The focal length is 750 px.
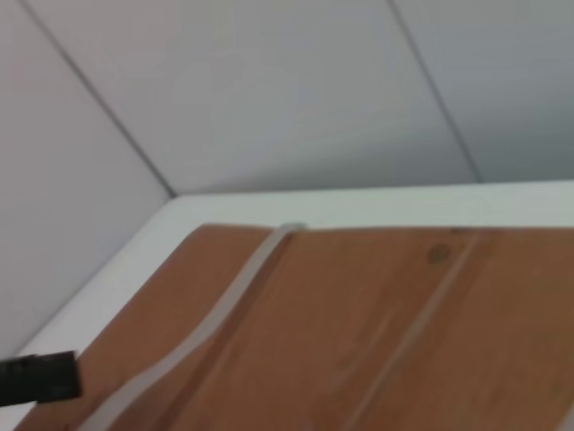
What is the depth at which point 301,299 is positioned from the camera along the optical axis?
355mm

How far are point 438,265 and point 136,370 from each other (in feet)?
0.550

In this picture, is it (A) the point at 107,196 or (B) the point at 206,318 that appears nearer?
(B) the point at 206,318

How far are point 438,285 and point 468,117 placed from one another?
33.6cm

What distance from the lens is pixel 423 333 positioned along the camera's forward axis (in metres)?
0.289

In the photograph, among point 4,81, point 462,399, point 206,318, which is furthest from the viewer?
point 4,81

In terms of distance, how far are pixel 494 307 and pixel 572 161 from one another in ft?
1.108

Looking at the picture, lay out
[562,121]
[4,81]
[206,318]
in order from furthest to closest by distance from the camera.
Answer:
[4,81]
[562,121]
[206,318]

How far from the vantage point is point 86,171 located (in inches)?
34.52

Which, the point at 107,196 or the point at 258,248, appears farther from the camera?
the point at 107,196

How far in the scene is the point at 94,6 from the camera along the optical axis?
78.5 centimetres

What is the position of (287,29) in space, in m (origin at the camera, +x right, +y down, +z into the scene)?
(0.000, -0.159, 0.655)

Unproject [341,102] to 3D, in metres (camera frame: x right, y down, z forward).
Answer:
(0.049, -0.101, 0.679)

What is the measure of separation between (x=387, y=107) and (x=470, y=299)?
0.384 meters

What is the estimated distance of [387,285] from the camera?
326 millimetres

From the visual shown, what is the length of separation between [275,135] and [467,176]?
20.3cm

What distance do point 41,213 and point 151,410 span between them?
21.28 inches

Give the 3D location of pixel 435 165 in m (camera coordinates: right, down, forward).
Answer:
(0.131, -0.045, 0.668)

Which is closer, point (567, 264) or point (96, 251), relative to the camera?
point (567, 264)

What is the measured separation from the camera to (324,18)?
625 millimetres

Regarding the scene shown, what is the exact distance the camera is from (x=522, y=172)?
2.030 feet

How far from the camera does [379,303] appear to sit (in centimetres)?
31.9

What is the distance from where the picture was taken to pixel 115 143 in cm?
90.4
